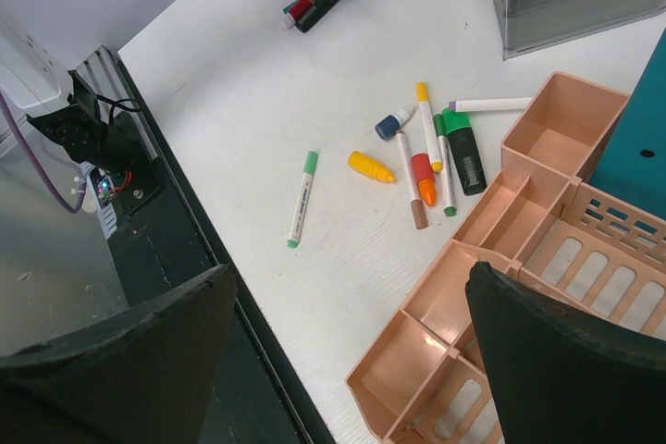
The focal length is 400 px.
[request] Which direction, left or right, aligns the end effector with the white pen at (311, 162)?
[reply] Left.
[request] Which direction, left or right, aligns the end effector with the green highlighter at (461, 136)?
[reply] Right.
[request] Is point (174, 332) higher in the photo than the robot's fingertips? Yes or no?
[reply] No.
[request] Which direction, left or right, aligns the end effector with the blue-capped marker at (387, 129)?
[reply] Right.
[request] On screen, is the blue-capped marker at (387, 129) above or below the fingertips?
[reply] Above.
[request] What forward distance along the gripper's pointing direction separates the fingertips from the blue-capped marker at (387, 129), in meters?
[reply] 0.296 m.
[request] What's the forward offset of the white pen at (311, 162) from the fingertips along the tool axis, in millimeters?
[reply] 292 mm.
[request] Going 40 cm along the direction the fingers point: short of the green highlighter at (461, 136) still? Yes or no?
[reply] No.
